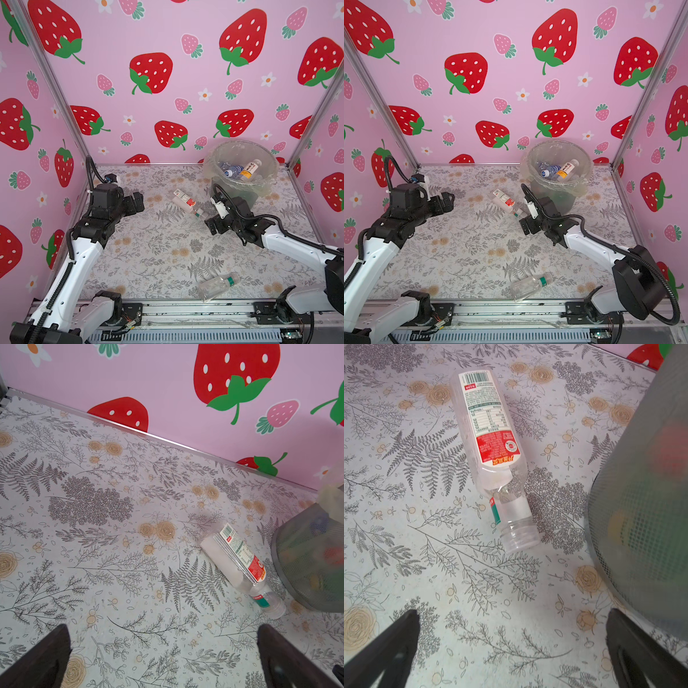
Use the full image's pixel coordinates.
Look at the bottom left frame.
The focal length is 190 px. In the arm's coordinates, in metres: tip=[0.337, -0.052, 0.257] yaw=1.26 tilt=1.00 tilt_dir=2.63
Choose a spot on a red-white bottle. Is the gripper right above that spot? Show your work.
Red-white bottle: at (235, 558)
Spot straight below the gripper: (117, 638)
Gap right in the picture ≈ 0.195 m
Gap up in the picture ≈ 0.117 m
Picture right, in the arm's axes = (cos(yaw), sin(yaw)) = (cos(1.26), sin(1.26)) = (0.306, 0.952)
Picture up, in the arm's axes = (-sin(yaw), cos(yaw)) = (-0.952, 0.306)
Move = gap right × picture right + gap up × picture up = 0.195 × (0.306, 0.952) + 0.117 × (-0.952, 0.306) = (-0.052, 0.221) m
Goal = tip + move = (0.337, -0.052) + (-0.052, 0.221) = (0.285, 0.169) m
Length of the move = √((-0.052)² + 0.221²) = 0.227 m
Lined up (within 0.02 m)? 0.227 ≥ 0.02, so no
